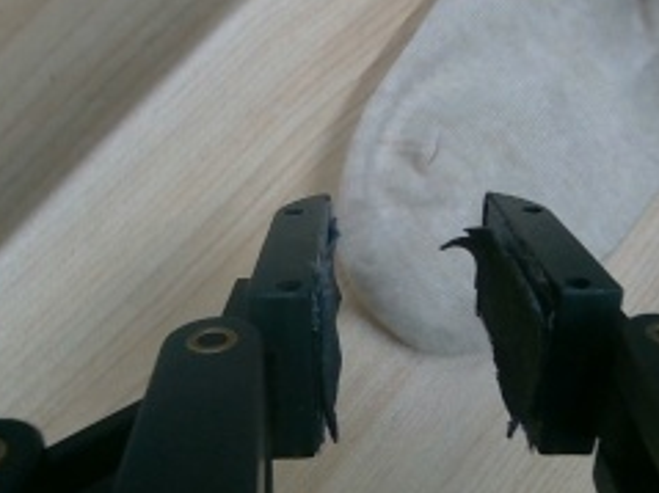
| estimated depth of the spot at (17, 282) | 13.7 centimetres |
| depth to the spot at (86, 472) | 6.7 centimetres |
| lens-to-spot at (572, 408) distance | 8.1 centimetres |
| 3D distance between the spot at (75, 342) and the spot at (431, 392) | 8.5 centimetres |
